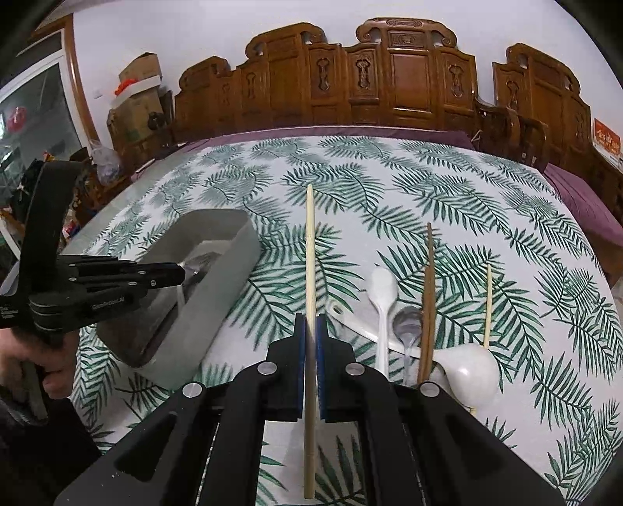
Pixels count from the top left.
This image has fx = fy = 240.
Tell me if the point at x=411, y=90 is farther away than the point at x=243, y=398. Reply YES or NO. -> YES
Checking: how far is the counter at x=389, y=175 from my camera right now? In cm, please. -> ~39.7 cm
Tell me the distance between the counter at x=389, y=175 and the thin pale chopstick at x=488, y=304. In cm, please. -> ~28.9 cm
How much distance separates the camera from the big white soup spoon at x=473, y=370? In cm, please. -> ~13.7 cm
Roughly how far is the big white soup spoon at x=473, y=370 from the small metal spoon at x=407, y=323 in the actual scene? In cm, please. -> ~7.6 cm
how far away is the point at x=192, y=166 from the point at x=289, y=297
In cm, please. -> ~63.0 cm
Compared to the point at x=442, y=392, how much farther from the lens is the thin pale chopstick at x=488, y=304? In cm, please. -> ~12.6 cm
